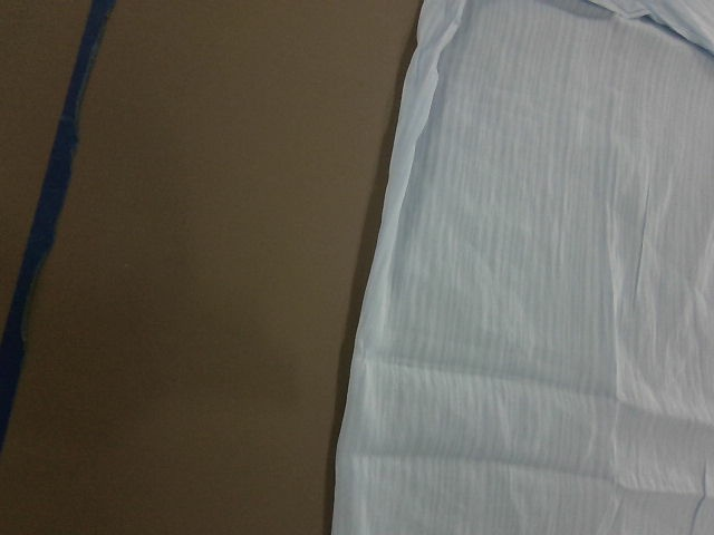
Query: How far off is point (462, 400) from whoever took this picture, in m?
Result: 0.256m.
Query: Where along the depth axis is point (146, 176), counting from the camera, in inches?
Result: 9.1in.
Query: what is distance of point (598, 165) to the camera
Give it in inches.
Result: 11.9in.
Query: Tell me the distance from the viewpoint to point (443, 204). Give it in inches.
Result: 10.6in.
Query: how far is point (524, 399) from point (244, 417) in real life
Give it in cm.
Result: 14.0cm.
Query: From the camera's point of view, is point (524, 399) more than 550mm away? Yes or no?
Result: No.
